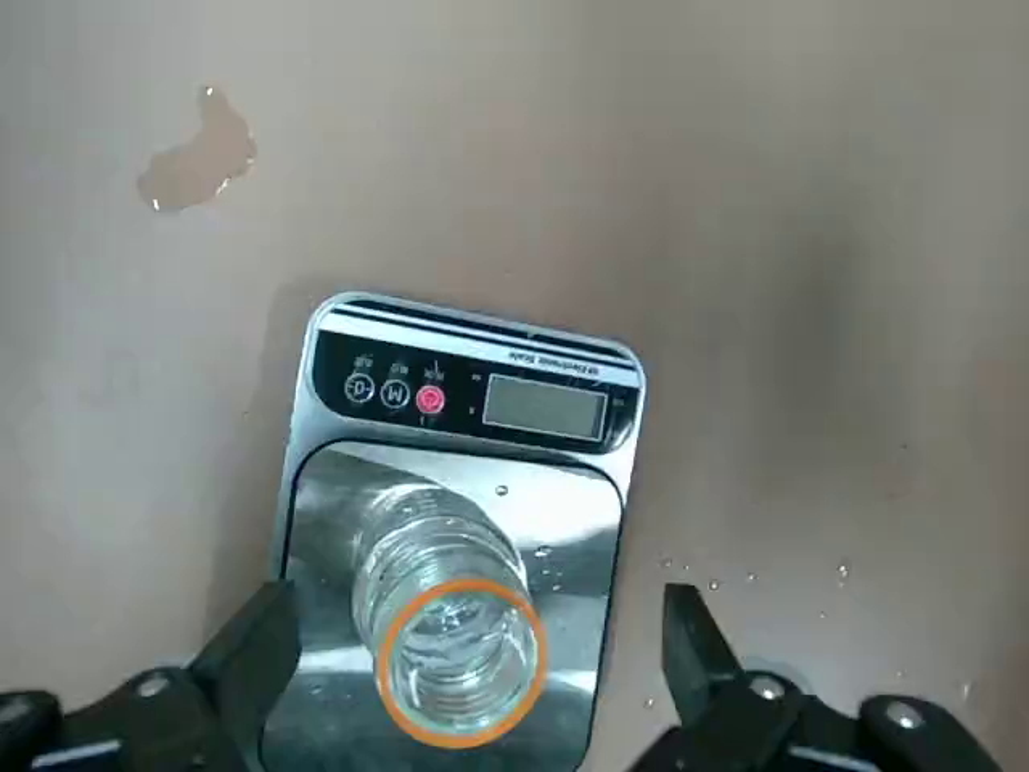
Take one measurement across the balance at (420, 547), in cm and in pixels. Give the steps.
Physical span ≈ 14.0 cm
Endpoints: (277, 525), (612, 577)
Span in the image = sqrt((612 - 277)^2 + (577 - 525)^2) = 339 px
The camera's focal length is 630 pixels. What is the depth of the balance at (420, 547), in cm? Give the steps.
Distance = focal length * physical span / span in the image = 630 * 14.0 / 339 = 26.0 cm
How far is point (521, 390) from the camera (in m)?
0.268
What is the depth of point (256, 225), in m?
0.258
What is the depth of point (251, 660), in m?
0.116
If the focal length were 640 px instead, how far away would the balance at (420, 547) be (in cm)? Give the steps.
Distance = focal length * physical span / span in the image = 640 * 14.0 / 339 = 26.4 cm
